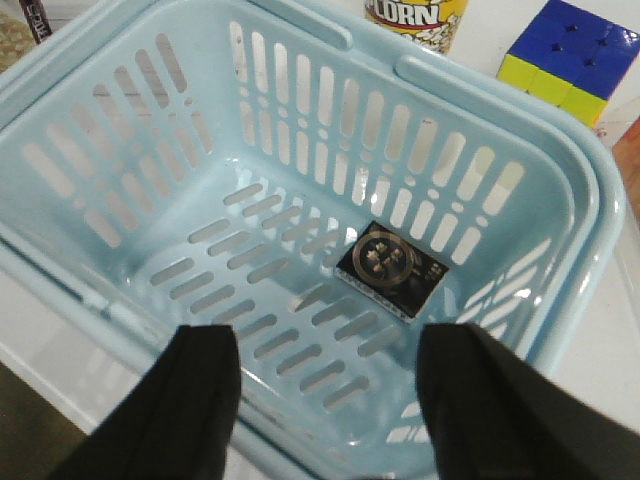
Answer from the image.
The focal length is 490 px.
Which is farther away in this picture, pixel (462,388) or pixel (288,218)? Return JSON.
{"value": "pixel (288,218)"}

Tell me how far into the scene pixel (553,17) sits, measured from the camera. Report lengths in centimeters. Return JSON.
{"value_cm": 43.0}

Determine whether pixel (426,108) is located at a distance greater than 70 cm from the camera. Return JSON.
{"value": false}

I want to know how far pixel (518,451) is from the camera. Report lengths in centimeters. Return JSON.
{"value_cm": 7.6}

